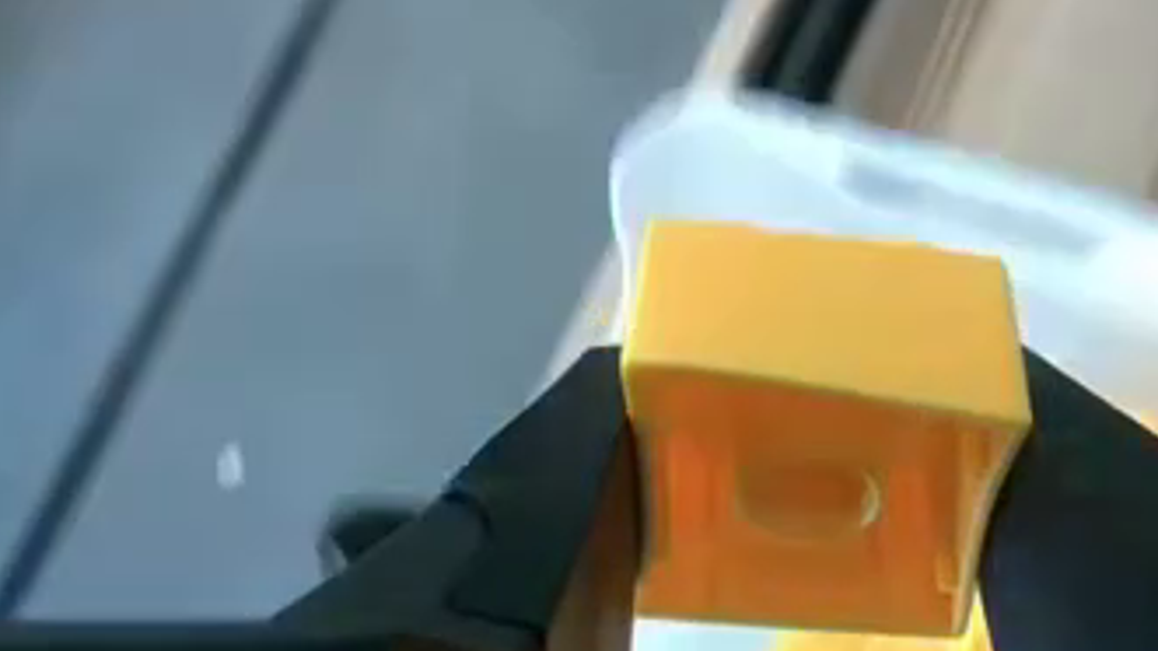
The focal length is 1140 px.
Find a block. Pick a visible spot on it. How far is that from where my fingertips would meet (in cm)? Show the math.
Where the fingertips would meet: at (805, 408), depth ≈ 11.0 cm
Block: at (820, 351), depth ≈ 8.7 cm
Ahead = object depth - fingertip depth = 8.7 - 11.0 = -2.3 cm
Right of the fingertips ≈ -0.1 cm
Down from the fingertips ≈ -0.8 cm
Total distance = √(ahead² + right² + down²) = √((-2.3)² + (-0.1)² + (-0.8)²) = 2.4 cm
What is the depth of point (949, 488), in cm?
8.9
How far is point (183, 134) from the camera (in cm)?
188.0
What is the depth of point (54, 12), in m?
2.175
